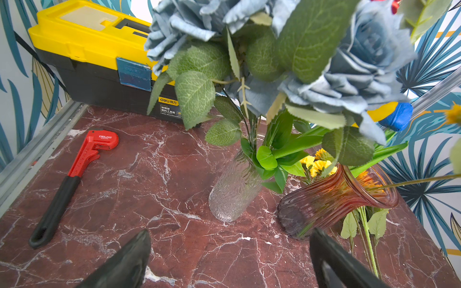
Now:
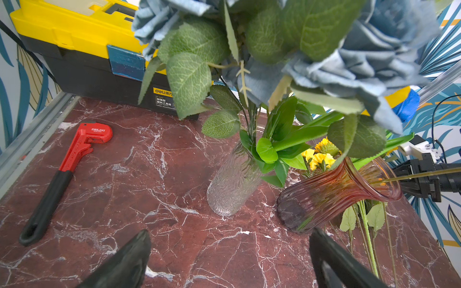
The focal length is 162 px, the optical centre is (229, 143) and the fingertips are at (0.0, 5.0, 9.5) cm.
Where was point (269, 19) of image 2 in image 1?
[266, 45]
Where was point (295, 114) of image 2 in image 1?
[293, 123]
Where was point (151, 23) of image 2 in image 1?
[162, 44]
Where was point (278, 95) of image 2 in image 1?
[275, 110]
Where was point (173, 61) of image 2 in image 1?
[182, 78]
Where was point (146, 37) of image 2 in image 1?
[157, 56]
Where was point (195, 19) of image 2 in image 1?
[201, 43]
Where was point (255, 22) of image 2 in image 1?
[254, 46]
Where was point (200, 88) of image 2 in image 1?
[205, 102]
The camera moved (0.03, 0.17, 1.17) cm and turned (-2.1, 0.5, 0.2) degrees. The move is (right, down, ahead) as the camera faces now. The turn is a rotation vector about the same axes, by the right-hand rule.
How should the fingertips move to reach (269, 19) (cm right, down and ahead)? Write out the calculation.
Same point in image 1: (266, 45)
Lens distortion: small
With the camera's turn undone = (266, 45) rotated by (2.1, -0.5, -0.2) degrees = (265, 37)
Parallax in y = 37 - 19 = 18 px
Pixels from centre = 37 - 143 = -106 px
Depth = (focal length * move down - pixels from centre * move ahead) / parallax = (162 * 0.17 - (-106) * 1.17) / 18 = (27.54 - (-124.02)) / 18 = 151.56 / 18 = 8.4 cm
Right of the camera ≈ 2.1 cm
Down from the camera ≈ -6.1 cm
Offset = (right, down, depth) - fingertips = (2.1, -6.1, 8.4) - (0.0, 5.0, 9.5) = (2.1, -11.1, -1.1) cm
Would closing now pinch that exact spot? no
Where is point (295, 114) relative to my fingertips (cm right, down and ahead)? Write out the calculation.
Same point in image 1: (293, 123)
Lens distortion: small
With the camera's turn undone = (293, 123) rotated by (2.1, -0.5, -0.2) degrees = (292, 117)
Parallax in x = 292 - 295 = -3 px, too small to triangulate
Depth by eye ≈ 21.1 cm
Right of the camera ≈ 8.6 cm
Down from the camera ≈ -3.6 cm
Offset = (right, down, depth) - fingertips = (8.6, -3.6, 21.1) - (0.0, 5.0, 9.5) = (8.6, -8.6, 11.6) cm
Would closing now pinch that exact spot? no
